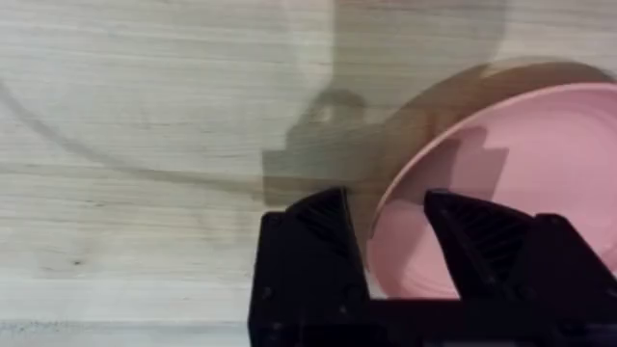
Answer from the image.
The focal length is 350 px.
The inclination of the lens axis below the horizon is 59°.
